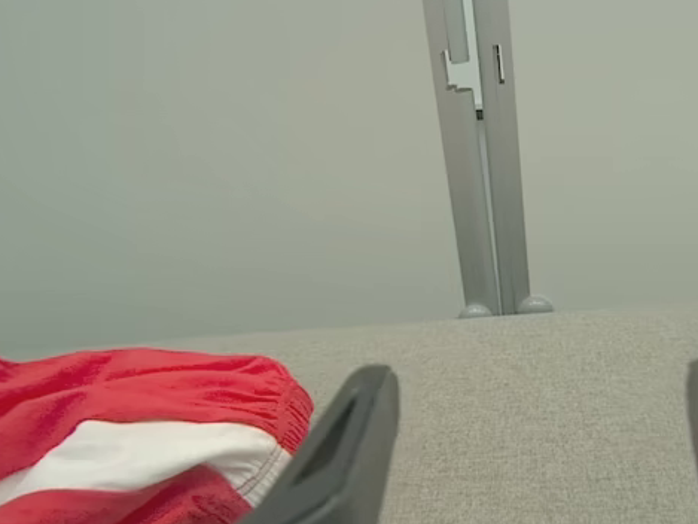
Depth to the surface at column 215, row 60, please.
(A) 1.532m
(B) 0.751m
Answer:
(B)
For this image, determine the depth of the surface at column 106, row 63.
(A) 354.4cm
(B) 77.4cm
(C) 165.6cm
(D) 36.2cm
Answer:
(B)
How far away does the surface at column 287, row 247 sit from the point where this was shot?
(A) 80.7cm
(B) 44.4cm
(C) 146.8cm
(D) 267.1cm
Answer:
(A)
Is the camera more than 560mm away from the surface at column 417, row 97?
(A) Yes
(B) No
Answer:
(A)
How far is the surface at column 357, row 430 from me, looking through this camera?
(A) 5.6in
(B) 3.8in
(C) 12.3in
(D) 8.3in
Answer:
(B)
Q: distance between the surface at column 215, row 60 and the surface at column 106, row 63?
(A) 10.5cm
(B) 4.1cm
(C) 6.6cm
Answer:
(A)
